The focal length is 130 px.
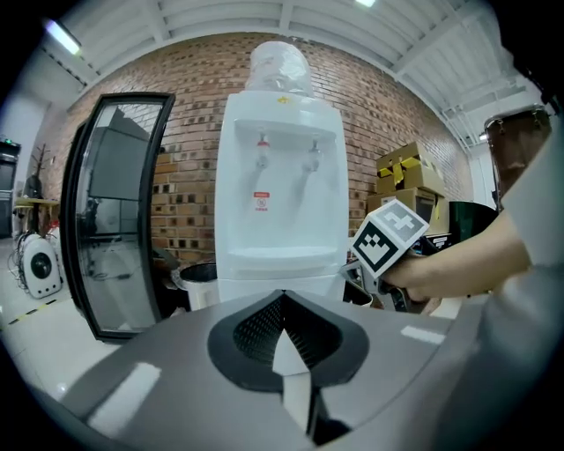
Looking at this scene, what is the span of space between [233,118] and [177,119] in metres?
0.749

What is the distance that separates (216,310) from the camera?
69 mm

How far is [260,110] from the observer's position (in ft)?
0.800

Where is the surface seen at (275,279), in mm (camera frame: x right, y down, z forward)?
(-14, 114, 263)

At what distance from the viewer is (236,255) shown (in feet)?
0.829

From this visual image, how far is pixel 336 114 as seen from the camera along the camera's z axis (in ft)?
0.924

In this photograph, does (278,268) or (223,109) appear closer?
(278,268)

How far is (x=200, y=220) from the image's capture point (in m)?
0.624

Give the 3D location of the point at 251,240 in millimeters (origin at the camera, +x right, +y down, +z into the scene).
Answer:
(-67, 33, 283)

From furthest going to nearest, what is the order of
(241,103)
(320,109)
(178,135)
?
(178,135) > (320,109) > (241,103)

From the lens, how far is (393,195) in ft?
1.840

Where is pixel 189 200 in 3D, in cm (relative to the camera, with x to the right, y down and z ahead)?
(-48.9, -12.9, 60.7)

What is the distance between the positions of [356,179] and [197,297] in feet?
3.375

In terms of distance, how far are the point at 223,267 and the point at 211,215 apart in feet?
1.550

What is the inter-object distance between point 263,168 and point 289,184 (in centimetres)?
6.8

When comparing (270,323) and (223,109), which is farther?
(223,109)

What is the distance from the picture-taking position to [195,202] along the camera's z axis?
61.4 centimetres

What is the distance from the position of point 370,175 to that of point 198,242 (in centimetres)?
113.7

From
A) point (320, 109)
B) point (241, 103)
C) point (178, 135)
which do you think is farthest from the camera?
point (178, 135)

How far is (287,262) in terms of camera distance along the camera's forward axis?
10.41 inches

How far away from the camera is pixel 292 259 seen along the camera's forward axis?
26.7cm

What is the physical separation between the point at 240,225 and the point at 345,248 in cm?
24.9
